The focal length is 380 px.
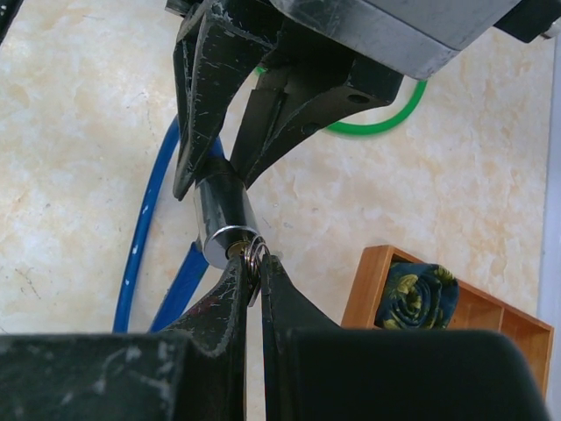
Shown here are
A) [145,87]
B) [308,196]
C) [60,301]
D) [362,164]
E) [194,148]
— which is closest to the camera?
[194,148]

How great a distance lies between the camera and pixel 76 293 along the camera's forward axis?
0.325 meters

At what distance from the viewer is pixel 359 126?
18.12 inches

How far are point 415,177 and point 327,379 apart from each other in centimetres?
49.1

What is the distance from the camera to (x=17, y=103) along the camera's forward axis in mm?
332

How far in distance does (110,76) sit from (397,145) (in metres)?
0.341

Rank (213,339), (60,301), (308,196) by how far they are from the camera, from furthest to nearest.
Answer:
(308,196)
(60,301)
(213,339)

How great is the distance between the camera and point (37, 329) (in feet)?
1.015

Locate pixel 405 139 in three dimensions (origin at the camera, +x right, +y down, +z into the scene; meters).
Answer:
(0.160, -0.092, 0.493)

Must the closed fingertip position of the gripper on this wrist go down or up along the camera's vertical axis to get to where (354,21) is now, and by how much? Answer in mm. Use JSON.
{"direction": "up", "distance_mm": 56}

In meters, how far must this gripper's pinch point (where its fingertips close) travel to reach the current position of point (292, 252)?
0.262

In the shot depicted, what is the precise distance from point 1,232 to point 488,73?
2.135 feet

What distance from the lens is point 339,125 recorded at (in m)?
0.448

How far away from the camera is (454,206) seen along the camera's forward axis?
1.659ft

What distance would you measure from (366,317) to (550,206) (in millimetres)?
397

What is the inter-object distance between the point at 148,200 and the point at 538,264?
539 mm

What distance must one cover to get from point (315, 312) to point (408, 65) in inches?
2.31

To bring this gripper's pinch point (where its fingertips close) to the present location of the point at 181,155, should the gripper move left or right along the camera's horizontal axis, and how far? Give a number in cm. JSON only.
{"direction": "left", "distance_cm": 4.1}

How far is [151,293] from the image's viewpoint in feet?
1.143

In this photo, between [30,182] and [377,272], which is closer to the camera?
[30,182]

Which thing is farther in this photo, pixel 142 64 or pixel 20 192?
pixel 142 64

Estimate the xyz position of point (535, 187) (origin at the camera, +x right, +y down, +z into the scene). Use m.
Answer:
(0.381, -0.035, 0.574)

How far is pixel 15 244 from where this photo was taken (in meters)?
0.314

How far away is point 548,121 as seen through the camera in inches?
24.07

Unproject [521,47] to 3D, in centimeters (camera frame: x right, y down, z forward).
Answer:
(38.7, -26.2, 61.6)

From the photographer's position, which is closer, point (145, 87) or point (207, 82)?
point (207, 82)

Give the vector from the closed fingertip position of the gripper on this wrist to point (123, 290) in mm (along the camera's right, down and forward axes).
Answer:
(-135, 51, 189)
